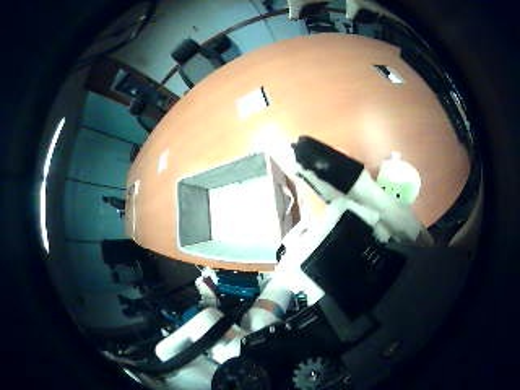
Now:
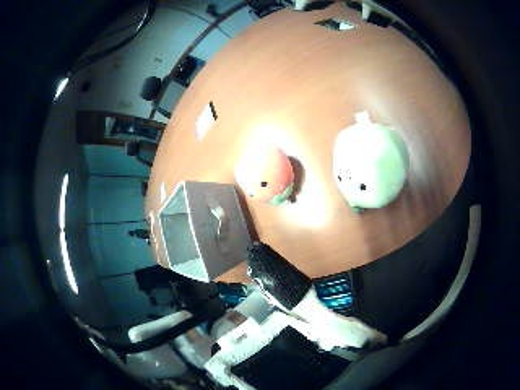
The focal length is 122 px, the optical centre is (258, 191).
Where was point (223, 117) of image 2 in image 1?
[275, 107]
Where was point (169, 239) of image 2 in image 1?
[184, 212]
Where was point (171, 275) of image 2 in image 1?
[141, 253]
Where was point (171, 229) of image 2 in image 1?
[187, 202]
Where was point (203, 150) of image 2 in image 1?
[245, 129]
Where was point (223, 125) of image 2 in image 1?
[274, 114]
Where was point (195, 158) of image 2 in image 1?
[230, 134]
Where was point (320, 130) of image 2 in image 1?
[367, 152]
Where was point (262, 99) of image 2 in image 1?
[324, 109]
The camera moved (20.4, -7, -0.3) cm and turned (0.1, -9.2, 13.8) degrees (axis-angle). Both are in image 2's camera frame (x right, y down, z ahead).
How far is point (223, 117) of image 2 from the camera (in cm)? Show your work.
Same point in image 1: (275, 107)
Lens distortion: too large to triangulate
Depth: about 42.9 cm
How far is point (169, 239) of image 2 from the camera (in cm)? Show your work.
Same point in image 1: (184, 212)
Lens distortion: too large to triangulate
Depth: about 41.6 cm
